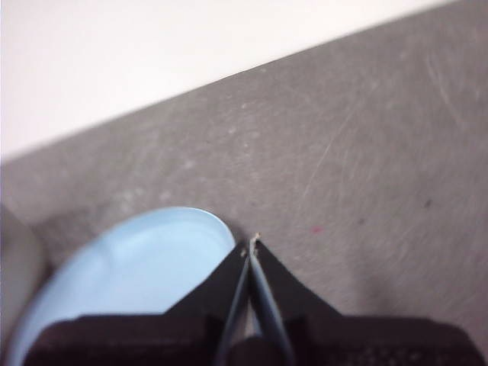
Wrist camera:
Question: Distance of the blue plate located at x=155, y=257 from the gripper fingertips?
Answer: 23.3 cm.

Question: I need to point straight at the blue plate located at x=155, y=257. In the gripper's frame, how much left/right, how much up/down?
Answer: 9.4 cm to the left; 12.1 cm down.

